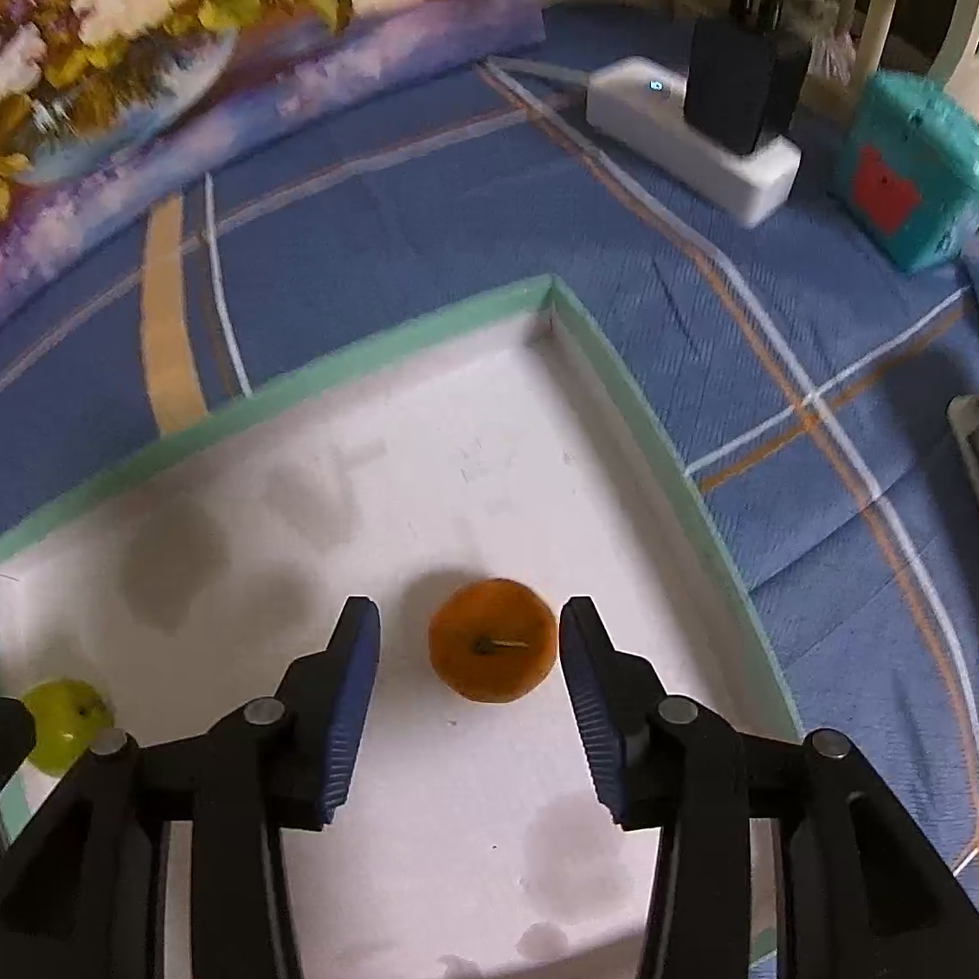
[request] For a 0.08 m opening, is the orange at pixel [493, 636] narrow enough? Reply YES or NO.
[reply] YES
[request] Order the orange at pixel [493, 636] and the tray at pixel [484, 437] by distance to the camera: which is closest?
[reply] the orange
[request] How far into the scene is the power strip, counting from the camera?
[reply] 0.212 m
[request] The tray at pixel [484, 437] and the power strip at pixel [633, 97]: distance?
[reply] 0.199 m
